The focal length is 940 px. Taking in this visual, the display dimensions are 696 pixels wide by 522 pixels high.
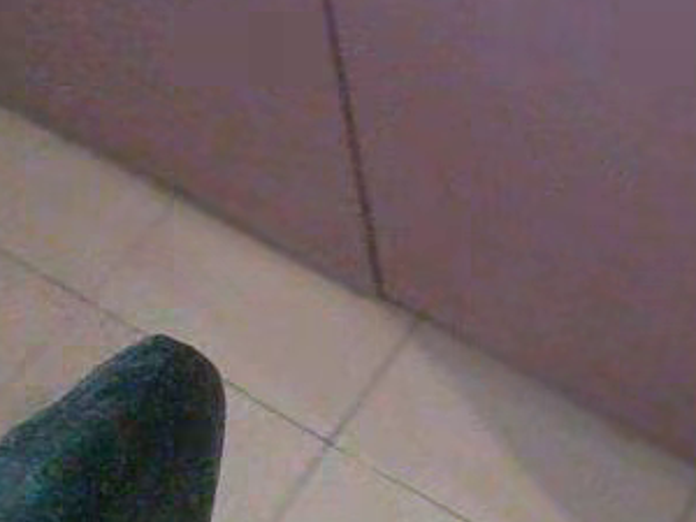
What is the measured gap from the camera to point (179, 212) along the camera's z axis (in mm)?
1042

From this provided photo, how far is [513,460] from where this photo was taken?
834 mm

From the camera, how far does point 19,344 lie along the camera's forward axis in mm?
982

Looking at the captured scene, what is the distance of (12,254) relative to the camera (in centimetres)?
104.5

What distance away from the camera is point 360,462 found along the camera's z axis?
2.811 feet

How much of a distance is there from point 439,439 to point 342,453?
9.1 cm

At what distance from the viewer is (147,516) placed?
8.0cm

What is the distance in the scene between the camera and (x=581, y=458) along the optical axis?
82.4 cm

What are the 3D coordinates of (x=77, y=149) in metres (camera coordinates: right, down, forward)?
(-0.299, -0.123, 1.112)

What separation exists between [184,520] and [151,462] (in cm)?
1.2

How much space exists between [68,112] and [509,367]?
0.542m

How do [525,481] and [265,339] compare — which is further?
[265,339]

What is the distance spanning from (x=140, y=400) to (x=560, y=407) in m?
0.808

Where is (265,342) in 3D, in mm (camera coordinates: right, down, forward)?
(-78, 81, 938)

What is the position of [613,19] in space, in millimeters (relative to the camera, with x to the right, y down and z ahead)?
(133, -120, 462)

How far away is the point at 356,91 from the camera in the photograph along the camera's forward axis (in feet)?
2.174

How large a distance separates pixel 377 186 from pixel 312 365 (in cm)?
23.1

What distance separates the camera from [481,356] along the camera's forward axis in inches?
35.15

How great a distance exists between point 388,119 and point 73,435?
23.58 inches
